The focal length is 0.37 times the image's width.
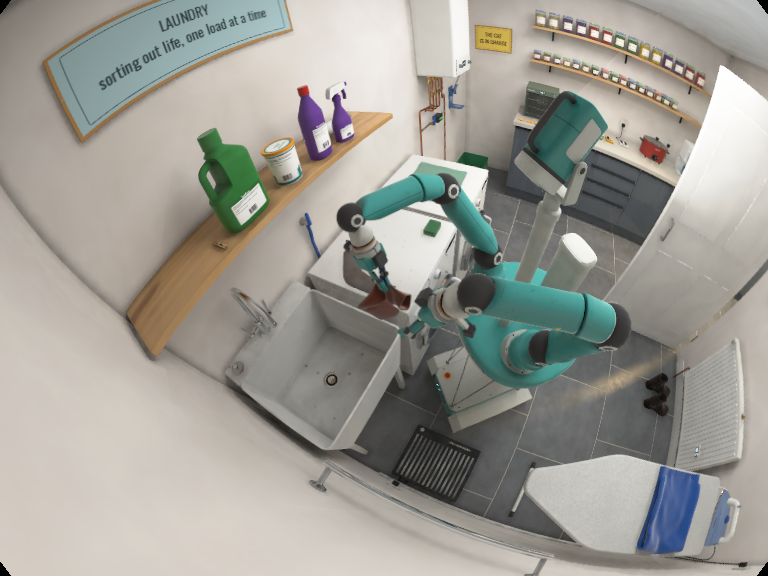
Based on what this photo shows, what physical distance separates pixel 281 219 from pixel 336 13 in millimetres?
1000

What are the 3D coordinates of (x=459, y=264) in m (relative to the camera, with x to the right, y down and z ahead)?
(0.493, -0.154, 1.809)

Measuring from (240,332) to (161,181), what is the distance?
72.1 centimetres

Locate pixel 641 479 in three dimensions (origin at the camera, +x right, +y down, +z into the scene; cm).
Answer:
(96.0, 71.4, 56.5)

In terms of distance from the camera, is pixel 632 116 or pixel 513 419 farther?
pixel 632 116

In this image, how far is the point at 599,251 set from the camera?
2.247 metres

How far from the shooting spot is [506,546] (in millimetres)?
398

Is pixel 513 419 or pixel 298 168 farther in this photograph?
pixel 513 419

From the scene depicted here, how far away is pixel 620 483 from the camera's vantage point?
590mm

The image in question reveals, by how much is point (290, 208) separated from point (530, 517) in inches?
85.79

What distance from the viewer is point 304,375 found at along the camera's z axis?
1.372m

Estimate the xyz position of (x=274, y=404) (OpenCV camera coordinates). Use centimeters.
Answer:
(-50.9, 54.1, 117.7)

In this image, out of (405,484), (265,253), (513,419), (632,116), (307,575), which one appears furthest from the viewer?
(632,116)

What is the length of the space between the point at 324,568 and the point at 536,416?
70.86 inches

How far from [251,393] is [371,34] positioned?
1836mm

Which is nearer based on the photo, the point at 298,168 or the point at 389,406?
the point at 298,168

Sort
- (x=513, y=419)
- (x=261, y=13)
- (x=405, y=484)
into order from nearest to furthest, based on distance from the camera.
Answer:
(x=261, y=13) → (x=405, y=484) → (x=513, y=419)

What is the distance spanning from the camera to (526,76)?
208.1 centimetres

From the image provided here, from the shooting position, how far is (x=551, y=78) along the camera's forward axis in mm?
1948

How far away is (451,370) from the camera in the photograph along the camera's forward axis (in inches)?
64.02

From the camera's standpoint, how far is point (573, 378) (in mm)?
1644

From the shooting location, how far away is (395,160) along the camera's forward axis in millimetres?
1810

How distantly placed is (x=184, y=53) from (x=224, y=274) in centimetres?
79.0
